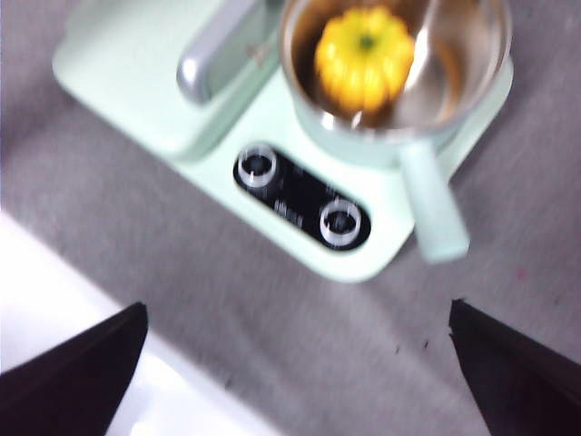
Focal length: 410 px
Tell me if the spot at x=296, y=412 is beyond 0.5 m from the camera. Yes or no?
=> No.
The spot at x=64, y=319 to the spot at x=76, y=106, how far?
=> About 0.226 m.
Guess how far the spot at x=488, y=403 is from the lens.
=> About 0.102 m.
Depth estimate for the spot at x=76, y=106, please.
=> About 0.450 m.
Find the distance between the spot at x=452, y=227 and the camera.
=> About 0.273 m.
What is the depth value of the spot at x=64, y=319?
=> About 0.409 m.
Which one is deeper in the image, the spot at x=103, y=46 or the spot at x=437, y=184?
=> The spot at x=103, y=46.
